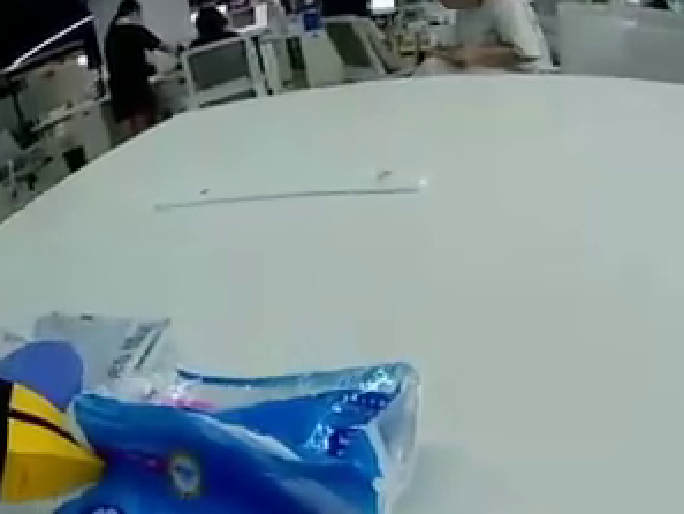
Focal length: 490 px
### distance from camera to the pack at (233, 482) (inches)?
roughly 5.8 in

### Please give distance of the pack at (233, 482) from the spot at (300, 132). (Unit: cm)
roughly 57.0 cm

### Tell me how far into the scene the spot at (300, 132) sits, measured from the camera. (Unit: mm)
roughly 659 mm

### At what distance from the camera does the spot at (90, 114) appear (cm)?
roughly 387.5 cm

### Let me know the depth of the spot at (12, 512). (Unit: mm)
roughly 178 mm

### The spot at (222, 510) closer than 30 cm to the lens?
yes

